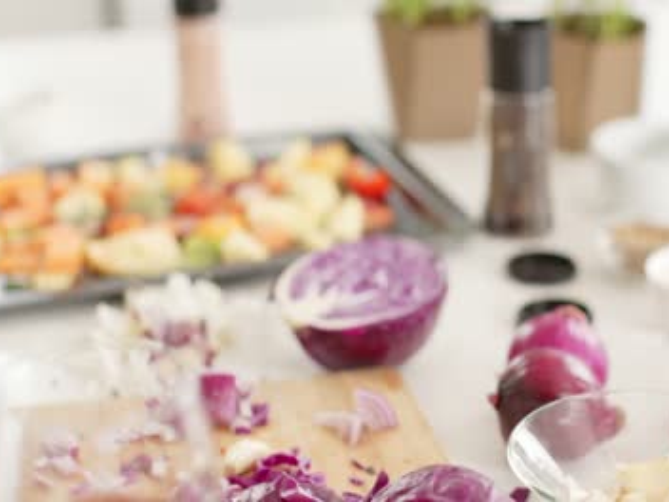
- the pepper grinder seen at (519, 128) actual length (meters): 0.2
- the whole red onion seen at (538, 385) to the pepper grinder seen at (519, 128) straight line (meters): 0.4
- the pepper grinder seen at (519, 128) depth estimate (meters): 1.7
